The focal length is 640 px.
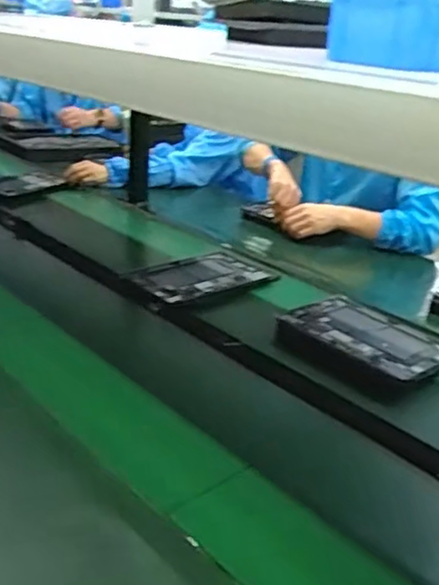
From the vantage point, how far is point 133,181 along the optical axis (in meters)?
2.094

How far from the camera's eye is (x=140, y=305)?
118.2 centimetres

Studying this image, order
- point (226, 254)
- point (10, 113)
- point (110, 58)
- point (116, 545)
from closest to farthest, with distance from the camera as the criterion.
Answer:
point (110, 58) → point (116, 545) → point (226, 254) → point (10, 113)

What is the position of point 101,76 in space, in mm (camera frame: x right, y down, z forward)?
(-107, -195, 575)

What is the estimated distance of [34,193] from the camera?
1.688 metres

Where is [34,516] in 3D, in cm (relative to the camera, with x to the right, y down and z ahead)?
(-19.8, 24.0, 68.9)

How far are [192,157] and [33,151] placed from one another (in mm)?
530

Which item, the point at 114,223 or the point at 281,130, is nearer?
the point at 281,130

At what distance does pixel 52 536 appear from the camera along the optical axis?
2.183 feet

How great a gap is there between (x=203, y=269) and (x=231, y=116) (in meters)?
0.834

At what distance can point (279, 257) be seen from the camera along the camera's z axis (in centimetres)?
148.2

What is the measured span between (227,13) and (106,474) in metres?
0.695

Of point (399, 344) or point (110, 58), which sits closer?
point (110, 58)

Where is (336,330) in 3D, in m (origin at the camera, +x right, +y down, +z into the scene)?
(0.192, 0.061, 1.066)

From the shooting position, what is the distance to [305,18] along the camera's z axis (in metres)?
0.907

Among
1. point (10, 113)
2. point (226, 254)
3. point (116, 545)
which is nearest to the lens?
point (116, 545)

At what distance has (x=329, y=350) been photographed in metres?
1.044

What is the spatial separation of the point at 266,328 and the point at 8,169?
123.0 centimetres

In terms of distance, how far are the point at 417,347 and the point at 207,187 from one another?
1.029 metres

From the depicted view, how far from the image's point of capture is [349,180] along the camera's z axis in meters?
1.747

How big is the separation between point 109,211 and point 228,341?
29.29 inches

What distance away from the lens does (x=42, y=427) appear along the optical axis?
2.718 feet

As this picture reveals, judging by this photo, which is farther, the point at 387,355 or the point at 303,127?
the point at 387,355
